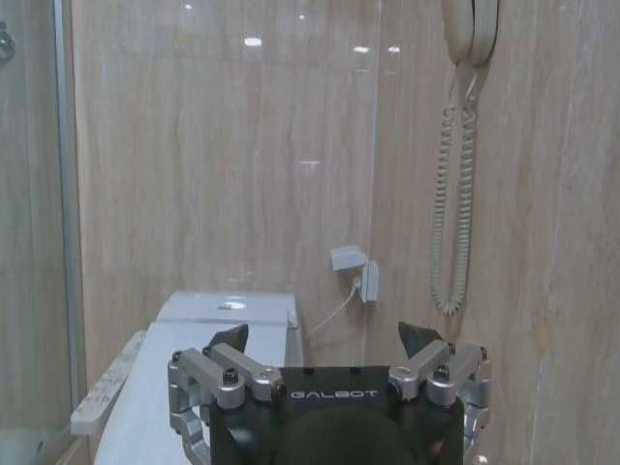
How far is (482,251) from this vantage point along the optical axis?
500mm

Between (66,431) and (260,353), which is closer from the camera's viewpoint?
(260,353)

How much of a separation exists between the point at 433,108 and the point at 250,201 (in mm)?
691

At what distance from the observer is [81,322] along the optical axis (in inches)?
46.17

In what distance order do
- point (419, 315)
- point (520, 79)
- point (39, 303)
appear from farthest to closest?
point (39, 303), point (419, 315), point (520, 79)

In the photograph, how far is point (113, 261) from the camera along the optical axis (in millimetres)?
1156

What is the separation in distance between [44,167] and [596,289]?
1.41m

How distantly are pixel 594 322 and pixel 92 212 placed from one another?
4.516 feet

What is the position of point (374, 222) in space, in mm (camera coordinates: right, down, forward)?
(222, -48, 1142)

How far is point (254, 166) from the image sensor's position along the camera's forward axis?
1147mm

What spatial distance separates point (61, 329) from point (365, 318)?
3.681ft

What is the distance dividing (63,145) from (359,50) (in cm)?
108.9

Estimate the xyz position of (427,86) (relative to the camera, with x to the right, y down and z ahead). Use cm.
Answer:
(26.9, -27.1, 73.5)

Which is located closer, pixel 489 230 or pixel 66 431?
pixel 489 230

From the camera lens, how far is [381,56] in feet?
3.69

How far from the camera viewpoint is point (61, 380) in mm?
1138

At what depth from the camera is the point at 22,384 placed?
1.01 meters

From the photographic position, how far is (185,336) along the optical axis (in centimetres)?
84.6

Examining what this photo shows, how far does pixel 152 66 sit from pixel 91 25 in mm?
241

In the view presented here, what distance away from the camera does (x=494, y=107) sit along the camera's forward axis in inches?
18.95

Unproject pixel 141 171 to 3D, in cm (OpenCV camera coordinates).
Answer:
(-62.3, -18.5, 113.1)

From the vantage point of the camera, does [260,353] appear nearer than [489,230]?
No

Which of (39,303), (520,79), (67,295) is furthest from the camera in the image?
(67,295)
